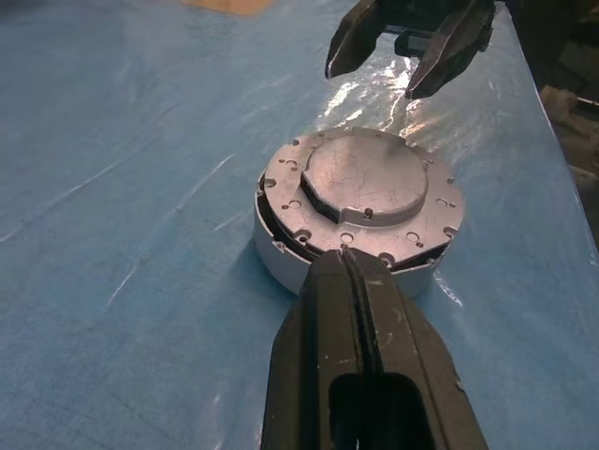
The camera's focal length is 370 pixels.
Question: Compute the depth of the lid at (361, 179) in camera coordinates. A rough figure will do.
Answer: 16 cm.

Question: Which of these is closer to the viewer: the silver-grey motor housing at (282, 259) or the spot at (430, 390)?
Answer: The spot at (430, 390).

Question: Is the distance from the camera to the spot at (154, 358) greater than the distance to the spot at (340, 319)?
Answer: Yes.

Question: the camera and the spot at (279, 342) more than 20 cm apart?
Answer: No.

